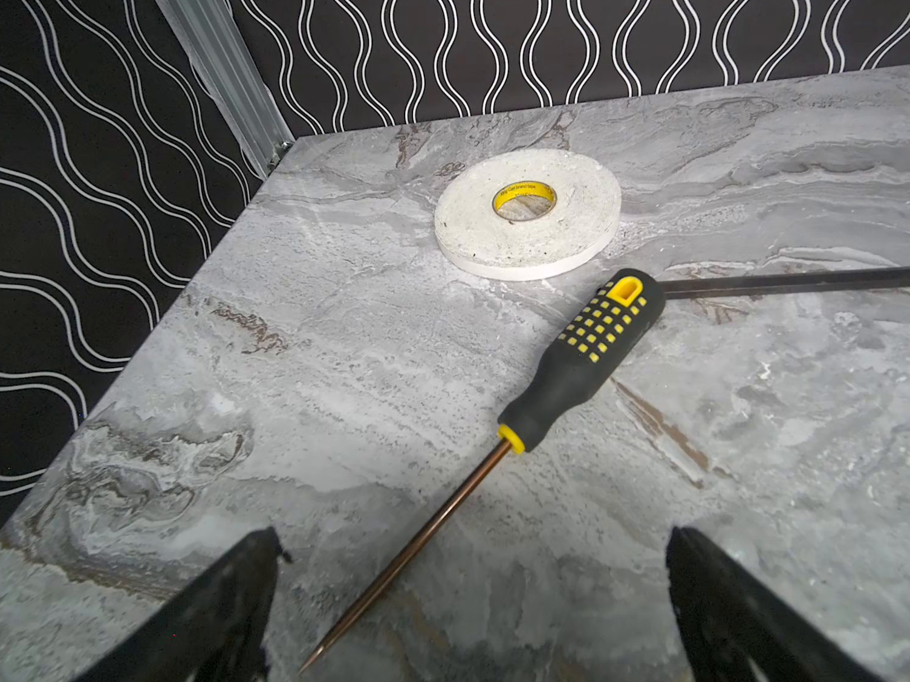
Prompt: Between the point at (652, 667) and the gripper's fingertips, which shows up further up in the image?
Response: the gripper's fingertips

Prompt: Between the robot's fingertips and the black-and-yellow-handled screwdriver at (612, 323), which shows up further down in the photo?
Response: the robot's fingertips

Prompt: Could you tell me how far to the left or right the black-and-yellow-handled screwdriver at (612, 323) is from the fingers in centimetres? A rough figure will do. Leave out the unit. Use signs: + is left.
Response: -6

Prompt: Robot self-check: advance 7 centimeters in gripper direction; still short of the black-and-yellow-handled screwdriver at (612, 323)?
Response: yes

